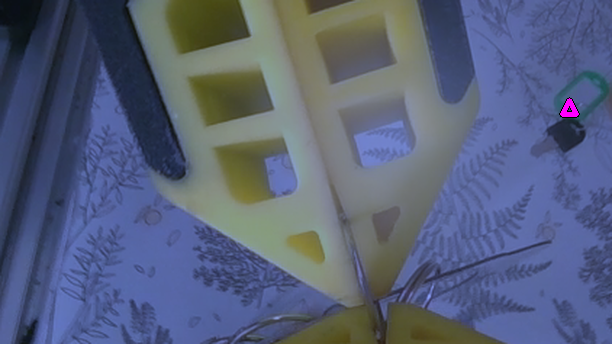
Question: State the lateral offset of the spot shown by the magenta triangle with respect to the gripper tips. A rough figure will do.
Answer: right: 12cm

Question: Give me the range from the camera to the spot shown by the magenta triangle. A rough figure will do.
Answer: about 35cm

